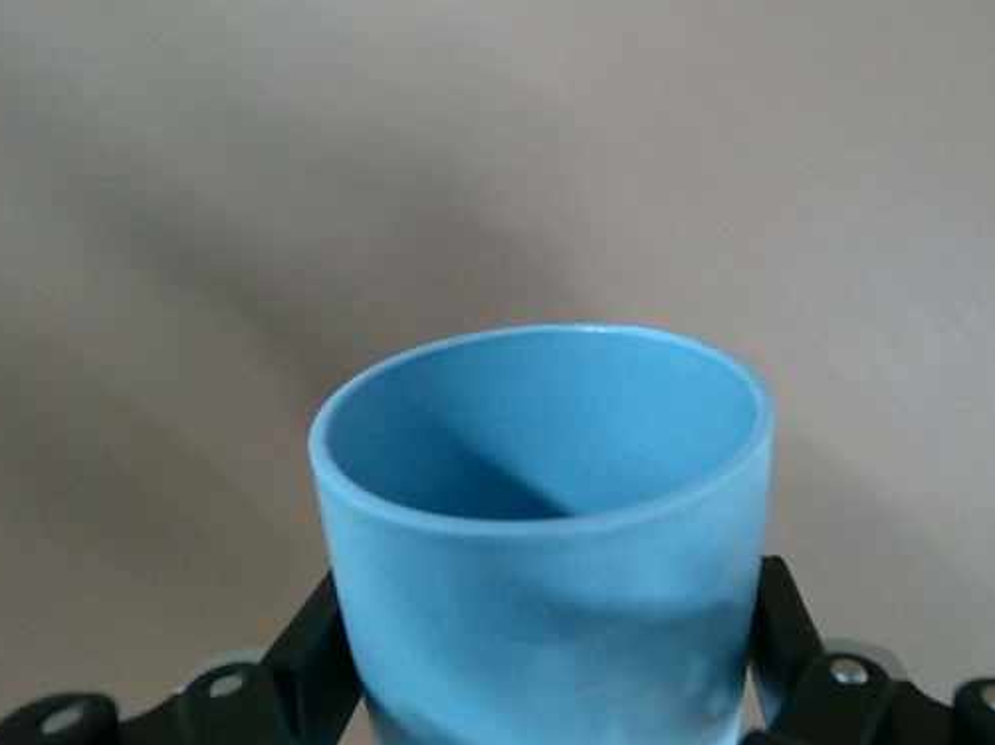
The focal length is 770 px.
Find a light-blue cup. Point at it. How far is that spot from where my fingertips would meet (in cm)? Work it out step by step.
Where the fingertips would meet: at (561, 583), depth ≈ 16.4 cm
Light-blue cup: at (542, 494), depth ≈ 16.6 cm
Forward = object depth − fingertip depth = 16.6 − 16.4 = 0.2 cm
Right of the fingertips ≈ -0.4 cm
Down from the fingertips ≈ -1.9 cm
Total distance = √(forward² + right² + down²) = √(0.2² + (-0.4)² + (-1.9)²) = 2.0 cm
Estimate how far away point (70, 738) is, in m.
0.10
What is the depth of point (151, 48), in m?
0.29
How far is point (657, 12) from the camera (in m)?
0.27
